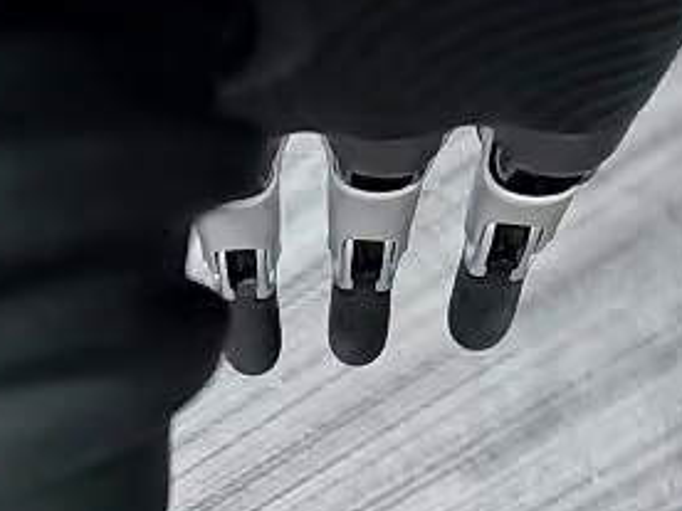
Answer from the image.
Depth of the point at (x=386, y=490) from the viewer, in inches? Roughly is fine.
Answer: 22 in.
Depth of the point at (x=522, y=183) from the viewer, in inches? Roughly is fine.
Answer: 5 in.
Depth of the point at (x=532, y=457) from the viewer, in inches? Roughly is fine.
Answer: 21 in.
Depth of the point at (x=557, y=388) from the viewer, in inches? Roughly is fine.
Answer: 22 in.
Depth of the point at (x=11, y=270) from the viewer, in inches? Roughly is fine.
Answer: 2 in.
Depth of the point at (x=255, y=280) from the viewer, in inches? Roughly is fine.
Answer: 6 in.
